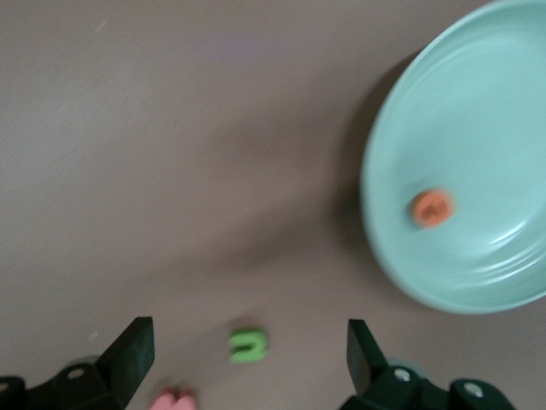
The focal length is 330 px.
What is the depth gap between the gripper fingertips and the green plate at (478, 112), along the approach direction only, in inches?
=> approximately 2.5 in
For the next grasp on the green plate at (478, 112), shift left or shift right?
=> right
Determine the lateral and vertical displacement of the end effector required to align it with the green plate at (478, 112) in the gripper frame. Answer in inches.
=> right by 5.7 in, up by 4.5 in
